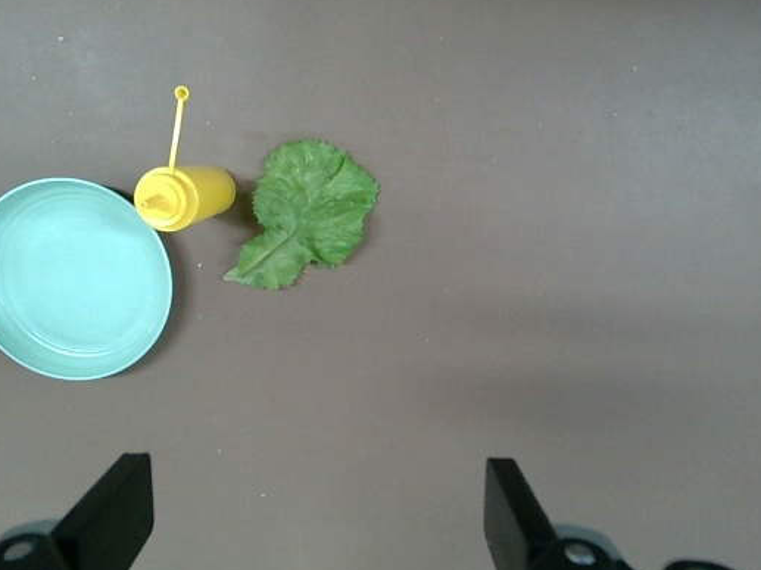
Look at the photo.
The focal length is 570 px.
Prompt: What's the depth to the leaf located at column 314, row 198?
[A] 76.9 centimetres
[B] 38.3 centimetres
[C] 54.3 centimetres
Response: [C]

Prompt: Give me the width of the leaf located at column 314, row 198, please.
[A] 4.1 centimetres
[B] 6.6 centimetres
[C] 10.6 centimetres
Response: [C]

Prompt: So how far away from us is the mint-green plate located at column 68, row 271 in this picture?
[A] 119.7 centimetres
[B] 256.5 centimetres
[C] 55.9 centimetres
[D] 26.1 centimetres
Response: [C]

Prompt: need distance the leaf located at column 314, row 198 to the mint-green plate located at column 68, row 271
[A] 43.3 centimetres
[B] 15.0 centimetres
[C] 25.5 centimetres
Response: [C]

